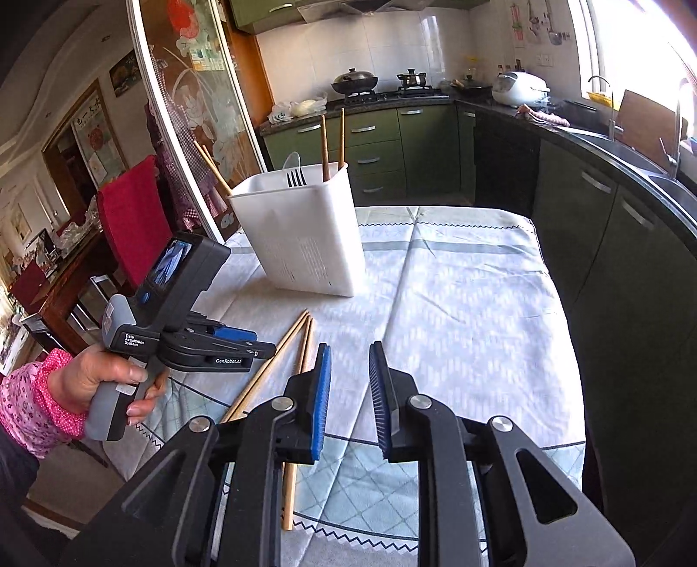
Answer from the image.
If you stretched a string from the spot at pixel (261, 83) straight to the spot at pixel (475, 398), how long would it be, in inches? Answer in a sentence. I'd say 90.4 inches.
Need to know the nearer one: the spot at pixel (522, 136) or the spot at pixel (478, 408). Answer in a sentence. The nearer one is the spot at pixel (478, 408).
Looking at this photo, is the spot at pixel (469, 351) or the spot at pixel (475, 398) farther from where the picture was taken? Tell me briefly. The spot at pixel (469, 351), I'd say.
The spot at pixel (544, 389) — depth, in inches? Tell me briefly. Looks like 7.8 inches.
